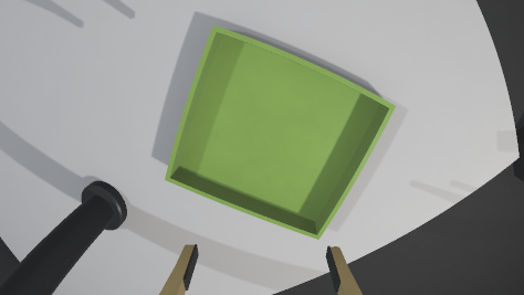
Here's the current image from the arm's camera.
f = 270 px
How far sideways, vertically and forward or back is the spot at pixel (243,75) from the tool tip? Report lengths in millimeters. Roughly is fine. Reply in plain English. Approximately 24 mm to the left, 72 mm up and 227 mm forward.
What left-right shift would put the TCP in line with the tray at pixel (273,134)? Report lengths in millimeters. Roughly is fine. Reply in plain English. 12 mm to the right, approximately.
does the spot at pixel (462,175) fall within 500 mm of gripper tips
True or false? true
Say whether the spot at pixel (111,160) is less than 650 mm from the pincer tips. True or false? true
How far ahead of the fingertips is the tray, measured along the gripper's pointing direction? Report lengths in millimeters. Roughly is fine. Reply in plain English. I'd say 226 mm.
